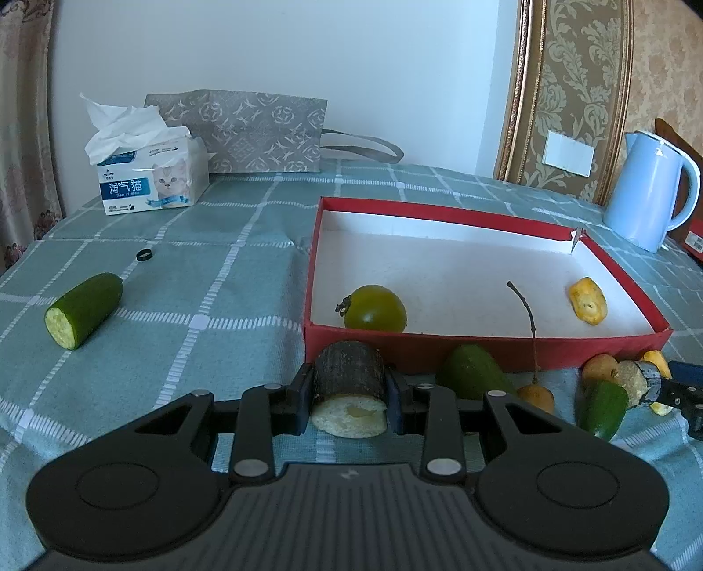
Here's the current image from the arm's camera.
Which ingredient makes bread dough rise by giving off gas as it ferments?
Yeast
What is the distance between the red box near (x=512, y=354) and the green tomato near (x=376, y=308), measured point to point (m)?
0.085
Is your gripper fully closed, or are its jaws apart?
Its jaws are apart, with a dark-skinned chunk between them.
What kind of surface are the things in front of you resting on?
A table with a checked cloth
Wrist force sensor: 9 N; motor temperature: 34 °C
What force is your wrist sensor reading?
9 N
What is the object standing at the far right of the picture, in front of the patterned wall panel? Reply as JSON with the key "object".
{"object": "light blue jug"}
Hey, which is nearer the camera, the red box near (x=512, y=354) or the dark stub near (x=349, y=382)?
dark stub
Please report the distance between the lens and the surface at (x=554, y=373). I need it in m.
0.185
